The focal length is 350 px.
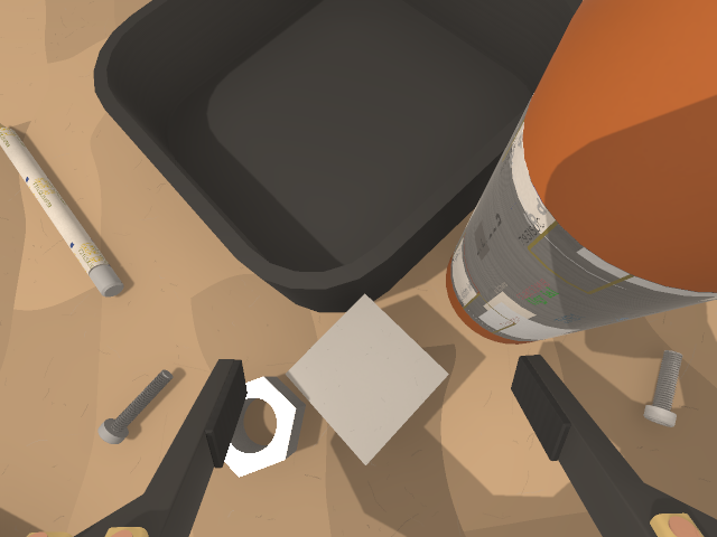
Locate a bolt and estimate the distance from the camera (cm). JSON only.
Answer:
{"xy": [120, 425], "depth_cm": 15.2}

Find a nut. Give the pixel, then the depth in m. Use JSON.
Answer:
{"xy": [286, 435], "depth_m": 0.136}

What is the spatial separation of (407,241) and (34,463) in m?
0.192

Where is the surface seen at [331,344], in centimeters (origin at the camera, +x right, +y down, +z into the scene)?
(-1.0, 2.6, 12.3)

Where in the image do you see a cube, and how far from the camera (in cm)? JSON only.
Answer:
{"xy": [366, 377], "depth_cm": 11.9}

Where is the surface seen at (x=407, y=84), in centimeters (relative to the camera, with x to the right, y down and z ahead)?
(2.7, -10.2, 19.6)

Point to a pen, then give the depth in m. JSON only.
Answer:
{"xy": [61, 215], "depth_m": 0.183}

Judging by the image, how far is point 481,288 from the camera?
115mm

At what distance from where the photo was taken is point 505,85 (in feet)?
0.624

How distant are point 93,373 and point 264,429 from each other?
0.290 ft

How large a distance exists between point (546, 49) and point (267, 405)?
208mm

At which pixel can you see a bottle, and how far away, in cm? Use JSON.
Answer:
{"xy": [602, 181], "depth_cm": 5.0}

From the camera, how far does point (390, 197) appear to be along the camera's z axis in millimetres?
177

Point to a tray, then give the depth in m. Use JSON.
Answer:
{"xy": [328, 123], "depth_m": 0.193}

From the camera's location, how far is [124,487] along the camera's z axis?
15.2cm

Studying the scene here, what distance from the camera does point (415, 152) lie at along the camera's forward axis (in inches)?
7.21

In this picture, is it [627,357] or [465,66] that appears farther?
[465,66]

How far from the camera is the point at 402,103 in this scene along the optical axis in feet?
0.632

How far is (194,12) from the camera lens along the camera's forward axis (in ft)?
0.588

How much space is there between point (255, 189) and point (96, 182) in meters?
0.095

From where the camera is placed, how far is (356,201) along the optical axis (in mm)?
178

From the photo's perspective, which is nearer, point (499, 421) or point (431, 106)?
point (499, 421)

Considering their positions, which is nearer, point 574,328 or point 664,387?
point 574,328
